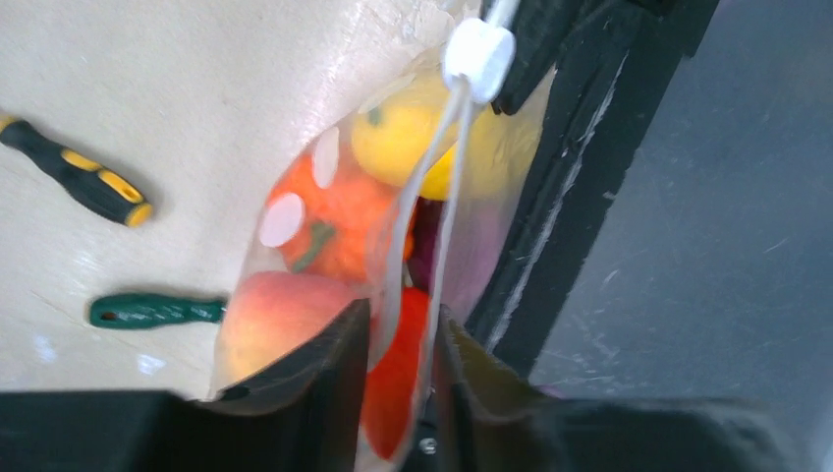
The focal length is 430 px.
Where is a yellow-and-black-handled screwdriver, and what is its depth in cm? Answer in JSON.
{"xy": [79, 182], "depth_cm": 27.7}
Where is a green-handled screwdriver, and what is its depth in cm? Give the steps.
Pixel: (157, 311)
Edges: (157, 293), (157, 326)
Size in pixels = 326 - 293 = 33 px
Real size ≈ 2.4 cm
Depth = focal length * real size / size in pixels = 430 * 2.4 / 33 = 31.3 cm
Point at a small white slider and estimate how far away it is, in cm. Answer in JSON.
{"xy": [478, 54], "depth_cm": 9.5}
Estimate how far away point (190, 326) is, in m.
0.328
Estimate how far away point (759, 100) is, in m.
0.403
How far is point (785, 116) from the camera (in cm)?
41.1
